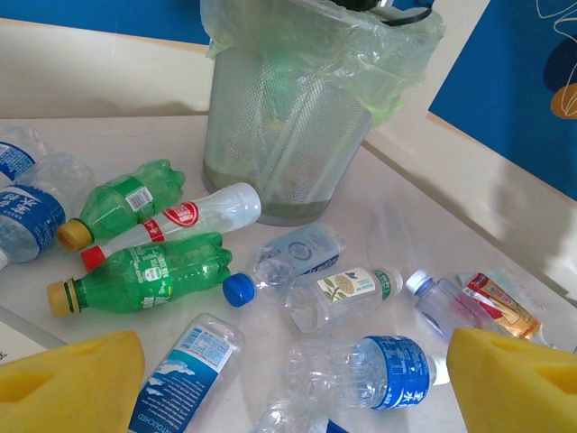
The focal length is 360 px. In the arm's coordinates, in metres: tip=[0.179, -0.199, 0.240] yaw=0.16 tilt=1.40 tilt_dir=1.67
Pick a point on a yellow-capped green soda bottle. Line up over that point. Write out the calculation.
Yellow-capped green soda bottle: at (144, 271)
Where the gripper would land: below the image
Error right in the image ≈ -0.082 m
Error up in the image ≈ 0.169 m
Image right, in the arm's axes = (cos(yaw), sin(yaw)) = (cos(0.16), sin(0.16)) = (0.987, 0.159)
Image up, in the arm's axes = (-sin(yaw), cos(yaw)) = (-0.159, 0.987)
Move = error right × image right + error up × image up = -0.082 × (0.987, 0.159) + 0.169 × (-0.159, 0.987) = (-0.108, 0.154) m
Target = tip + move = (0.179, -0.199) + (-0.108, 0.154) = (0.071, -0.045) m
Distance to move = √((-0.108)² + 0.154²) = 0.188 m
Already lined up (within 0.02 m)? 0.188 ≥ 0.02, so no
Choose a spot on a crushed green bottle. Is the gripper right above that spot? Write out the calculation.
Crushed green bottle: at (126, 198)
Where the gripper would land: below the image
Error right in the image ≈ -0.131 m
Error up in the image ≈ 0.261 m
Image right, in the arm's axes = (cos(yaw), sin(yaw)) = (cos(0.16), sin(0.16)) = (0.987, 0.159)
Image up, in the arm's axes = (-sin(yaw), cos(yaw)) = (-0.159, 0.987)
Move = error right × image right + error up × image up = -0.131 × (0.987, 0.159) + 0.261 × (-0.159, 0.987) = (-0.171, 0.237) m
Target = tip + move = (0.179, -0.199) + (-0.171, 0.237) = (0.008, 0.038) m
Distance to move = √((-0.171)² + 0.237²) = 0.292 m
Lined up (within 0.02 m)? 0.292 ≥ 0.02, so no
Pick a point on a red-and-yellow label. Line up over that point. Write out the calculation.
Red-and-yellow label: at (482, 302)
Where the gripper would land: below the image
Error right in the image ≈ 0.306 m
Error up in the image ≈ 0.236 m
Image right, in the arm's axes = (cos(yaw), sin(yaw)) = (cos(0.16), sin(0.16)) = (0.987, 0.159)
Image up, in the arm's axes = (-sin(yaw), cos(yaw)) = (-0.159, 0.987)
Move = error right × image right + error up × image up = 0.306 × (0.987, 0.159) + 0.236 × (-0.159, 0.987) = (0.264, 0.282) m
Target = tip + move = (0.179, -0.199) + (0.264, 0.282) = (0.443, 0.083) m
Distance to move = √(0.264² + 0.282²) = 0.386 m
Already lined up (within 0.02 m)? 0.386 ≥ 0.02, so no
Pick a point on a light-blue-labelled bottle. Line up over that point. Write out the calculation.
Light-blue-labelled bottle: at (184, 374)
Where the gripper would land: below the image
Error right in the image ≈ -0.027 m
Error up in the image ≈ 0.084 m
Image right, in the arm's axes = (cos(yaw), sin(yaw)) = (cos(0.16), sin(0.16)) = (0.987, 0.159)
Image up, in the arm's axes = (-sin(yaw), cos(yaw)) = (-0.159, 0.987)
Move = error right × image right + error up × image up = -0.027 × (0.987, 0.159) + 0.084 × (-0.159, 0.987) = (-0.040, 0.079) m
Target = tip + move = (0.179, -0.199) + (-0.040, 0.079) = (0.139, -0.120) m
Distance to move = √((-0.040)² + 0.079²) = 0.089 m
Already lined up (within 0.02 m)? 0.089 ≥ 0.02, so no
